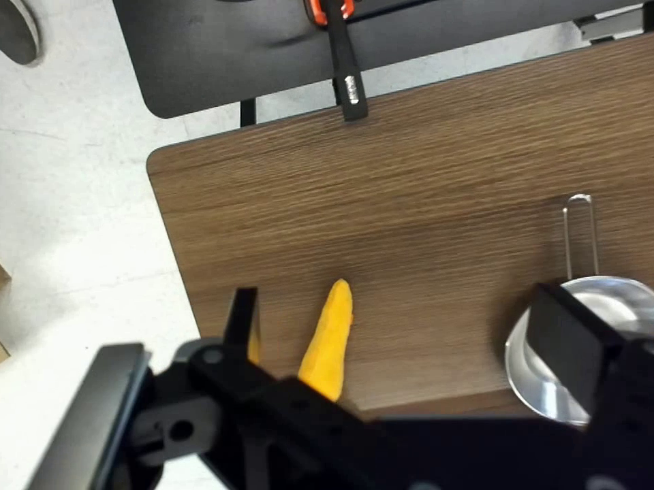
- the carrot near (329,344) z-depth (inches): 15.7
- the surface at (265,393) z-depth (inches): 3.6
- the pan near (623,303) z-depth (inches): 16.4
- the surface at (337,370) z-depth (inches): 15.6
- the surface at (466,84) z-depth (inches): 14.8
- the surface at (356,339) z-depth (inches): 18.0
